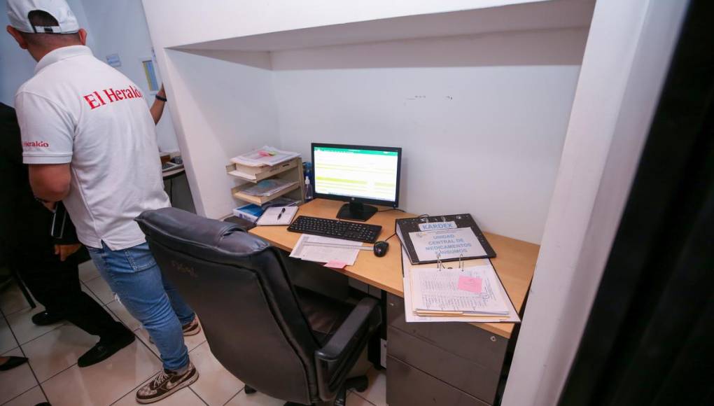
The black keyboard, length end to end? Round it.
roughly 0.4 m
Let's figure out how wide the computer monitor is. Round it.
roughly 0.4 m
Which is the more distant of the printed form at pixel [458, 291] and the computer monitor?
the computer monitor
